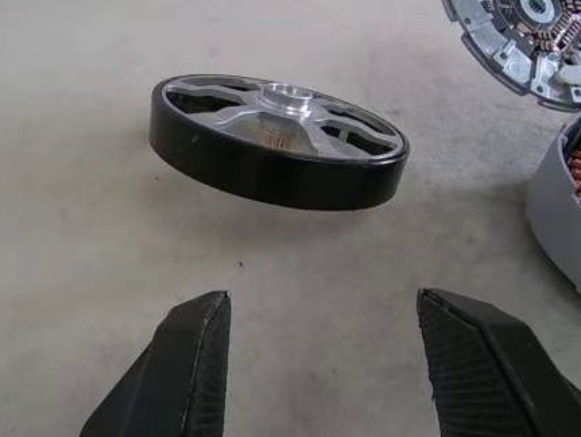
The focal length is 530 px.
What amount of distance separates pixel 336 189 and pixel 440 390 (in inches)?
2.46

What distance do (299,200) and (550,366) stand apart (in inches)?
3.27

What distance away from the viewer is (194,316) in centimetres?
8.7

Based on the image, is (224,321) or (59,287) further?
(59,287)

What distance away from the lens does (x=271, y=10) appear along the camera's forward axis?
0.998 ft

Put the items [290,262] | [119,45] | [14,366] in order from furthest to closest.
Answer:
[119,45] → [290,262] → [14,366]

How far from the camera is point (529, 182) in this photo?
20.9 cm

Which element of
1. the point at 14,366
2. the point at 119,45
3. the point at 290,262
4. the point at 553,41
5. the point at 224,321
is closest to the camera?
the point at 224,321

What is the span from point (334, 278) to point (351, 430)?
49 mm

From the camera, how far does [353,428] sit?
123mm

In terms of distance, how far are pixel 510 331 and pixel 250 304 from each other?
8.5 cm

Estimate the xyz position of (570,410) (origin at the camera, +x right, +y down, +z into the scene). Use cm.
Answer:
(3.4, 2.3, 6.3)

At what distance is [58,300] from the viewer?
14.1 centimetres

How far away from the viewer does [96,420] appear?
0.063 metres

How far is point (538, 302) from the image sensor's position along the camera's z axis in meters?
0.162

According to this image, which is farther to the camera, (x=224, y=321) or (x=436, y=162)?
(x=436, y=162)

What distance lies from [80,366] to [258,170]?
0.066m

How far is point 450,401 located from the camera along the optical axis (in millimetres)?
91

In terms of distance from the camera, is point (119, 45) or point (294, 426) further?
point (119, 45)

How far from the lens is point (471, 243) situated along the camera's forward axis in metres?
0.178

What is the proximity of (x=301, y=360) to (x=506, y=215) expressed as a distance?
101mm

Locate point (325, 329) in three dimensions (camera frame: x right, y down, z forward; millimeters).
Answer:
(10, 31, 144)

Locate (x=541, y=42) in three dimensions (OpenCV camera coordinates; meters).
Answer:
(0.092, -0.064, 0.202)
